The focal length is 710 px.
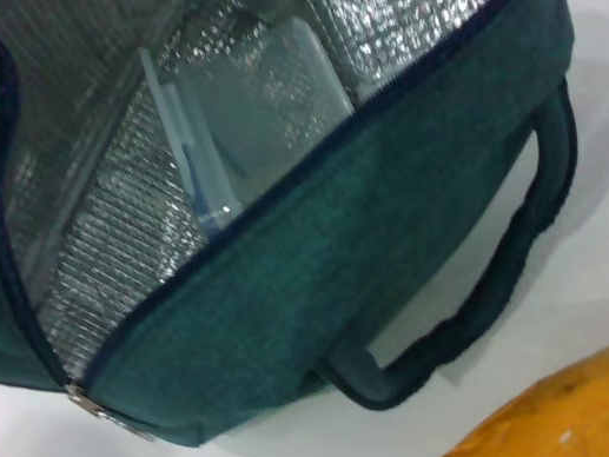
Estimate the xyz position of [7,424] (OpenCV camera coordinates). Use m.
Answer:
(-0.188, 0.124, 0.449)

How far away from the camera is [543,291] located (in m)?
0.305

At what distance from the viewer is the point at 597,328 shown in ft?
0.948

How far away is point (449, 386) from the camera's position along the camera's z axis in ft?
1.008

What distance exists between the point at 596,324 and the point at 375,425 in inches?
3.99

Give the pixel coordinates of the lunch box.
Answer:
(253, 112)

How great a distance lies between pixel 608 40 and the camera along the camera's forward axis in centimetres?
34.5

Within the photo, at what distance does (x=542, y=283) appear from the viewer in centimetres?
30.7

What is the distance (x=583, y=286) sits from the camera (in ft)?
0.982

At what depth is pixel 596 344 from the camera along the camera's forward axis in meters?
0.286

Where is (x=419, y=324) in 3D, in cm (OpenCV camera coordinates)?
(5.2, 4.3, 32.4)

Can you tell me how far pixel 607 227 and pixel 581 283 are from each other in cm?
2.7

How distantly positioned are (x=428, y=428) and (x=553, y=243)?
0.096 metres

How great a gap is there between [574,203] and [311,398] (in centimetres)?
14.7

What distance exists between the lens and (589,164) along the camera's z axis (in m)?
0.320
